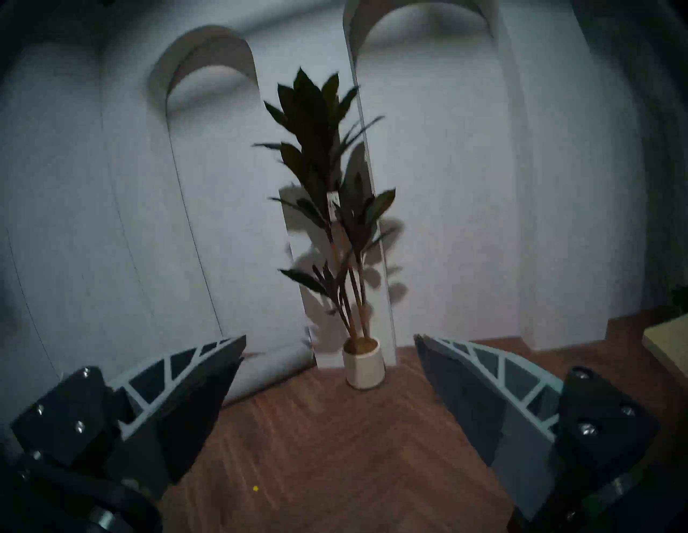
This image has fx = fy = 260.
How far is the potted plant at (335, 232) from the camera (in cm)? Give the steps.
True size ≈ 146.2 cm
Opposite edges: (308, 77), (362, 388)
Size in pixels = sqrt((362 - 308)^2 + (388 - 77)^2) = 316 px
Depth = focal length * true size / size in pixels = 260 * 146.2 / 316 = 120.3 cm
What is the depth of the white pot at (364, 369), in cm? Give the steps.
True size ≈ 21.3 cm
Opposite edges: (345, 369), (383, 361)
Size in pixels = sqrt((383 - 345)^2 + (369 - 361)^2) = 39 px
Depth = focal length * true size / size in pixels = 260 * 21.3 / 39 = 142.0 cm
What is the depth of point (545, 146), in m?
1.097
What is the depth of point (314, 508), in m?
0.788
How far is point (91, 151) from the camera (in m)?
1.385
